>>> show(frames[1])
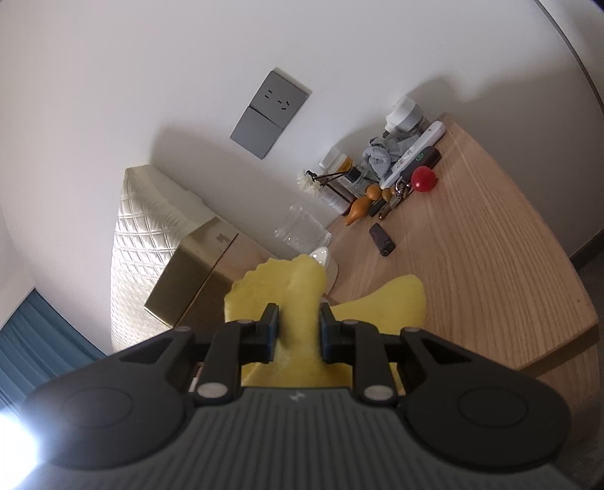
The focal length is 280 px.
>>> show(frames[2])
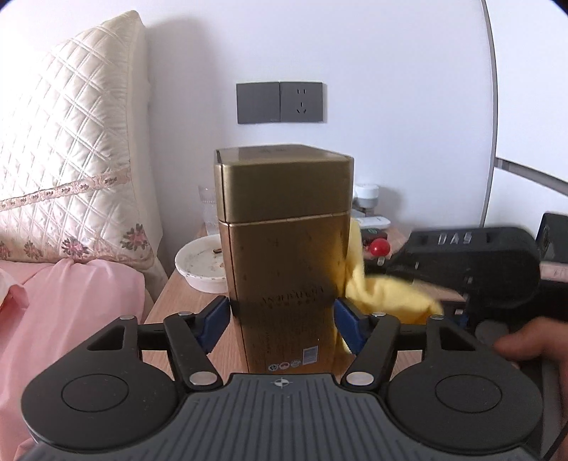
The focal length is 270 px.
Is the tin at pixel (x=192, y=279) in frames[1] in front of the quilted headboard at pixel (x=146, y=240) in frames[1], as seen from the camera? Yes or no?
yes
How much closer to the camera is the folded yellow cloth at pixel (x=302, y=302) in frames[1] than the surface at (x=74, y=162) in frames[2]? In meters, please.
0.245 m
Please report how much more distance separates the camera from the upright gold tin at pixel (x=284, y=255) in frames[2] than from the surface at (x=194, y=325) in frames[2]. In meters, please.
approx. 0.021 m
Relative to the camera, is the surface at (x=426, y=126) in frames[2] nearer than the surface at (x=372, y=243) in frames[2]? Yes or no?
no
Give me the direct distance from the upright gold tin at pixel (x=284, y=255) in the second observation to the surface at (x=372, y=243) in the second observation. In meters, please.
approx. 0.334 m
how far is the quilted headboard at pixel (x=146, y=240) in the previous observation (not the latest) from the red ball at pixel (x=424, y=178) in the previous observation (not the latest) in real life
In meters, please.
approx. 0.607 m
